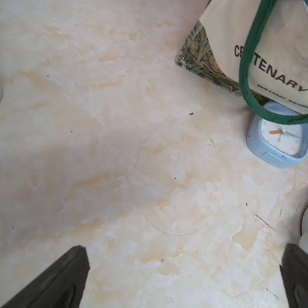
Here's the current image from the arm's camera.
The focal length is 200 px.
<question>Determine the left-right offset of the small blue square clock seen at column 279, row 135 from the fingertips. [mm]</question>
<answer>Right: 158 mm.</answer>
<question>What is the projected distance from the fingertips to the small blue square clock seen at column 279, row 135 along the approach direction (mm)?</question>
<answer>Approx. 237 mm.</answer>
